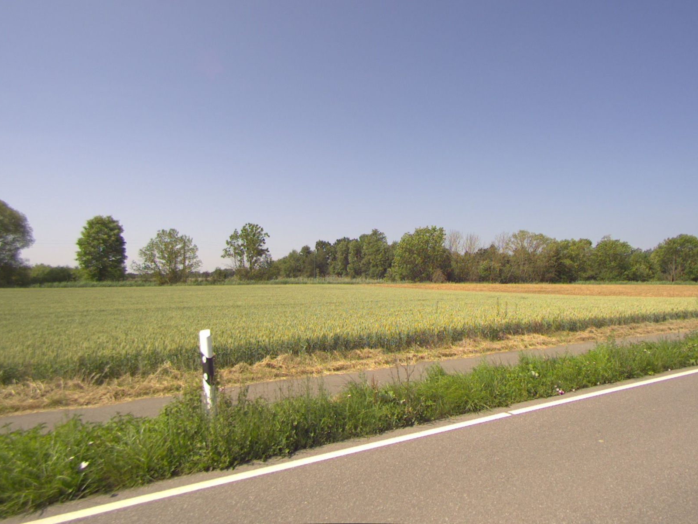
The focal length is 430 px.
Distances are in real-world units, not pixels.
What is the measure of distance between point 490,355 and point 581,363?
10.1 feet

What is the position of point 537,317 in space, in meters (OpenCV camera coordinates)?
(6.18, 1.74, 13.97)

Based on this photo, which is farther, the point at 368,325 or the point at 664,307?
the point at 664,307

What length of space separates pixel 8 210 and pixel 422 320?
295 feet

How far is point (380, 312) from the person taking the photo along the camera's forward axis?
51.3 ft

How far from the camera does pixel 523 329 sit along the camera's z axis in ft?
43.3

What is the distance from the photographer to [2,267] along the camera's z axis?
75605 mm

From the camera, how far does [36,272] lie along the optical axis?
261 ft

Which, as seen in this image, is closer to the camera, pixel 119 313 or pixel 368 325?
pixel 368 325

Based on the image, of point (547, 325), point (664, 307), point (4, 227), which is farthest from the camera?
point (4, 227)

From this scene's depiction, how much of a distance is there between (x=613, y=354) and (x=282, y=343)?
252 inches

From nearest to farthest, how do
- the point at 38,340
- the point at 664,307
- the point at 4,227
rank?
the point at 38,340
the point at 664,307
the point at 4,227

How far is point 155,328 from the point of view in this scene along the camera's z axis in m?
10.8

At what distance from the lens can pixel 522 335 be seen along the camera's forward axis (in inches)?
480

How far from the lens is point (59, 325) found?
12.3 meters

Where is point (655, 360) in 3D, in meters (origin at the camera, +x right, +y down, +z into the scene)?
(5.30, 1.64, 7.35)

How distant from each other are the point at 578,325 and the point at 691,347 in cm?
693

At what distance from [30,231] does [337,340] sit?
302ft

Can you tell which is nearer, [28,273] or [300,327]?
[300,327]

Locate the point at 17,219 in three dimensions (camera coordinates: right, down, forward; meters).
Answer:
(-59.98, -7.33, 78.59)

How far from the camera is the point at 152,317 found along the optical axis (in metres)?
14.4

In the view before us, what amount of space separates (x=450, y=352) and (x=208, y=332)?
5.60m

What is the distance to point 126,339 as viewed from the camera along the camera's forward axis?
9.35 m
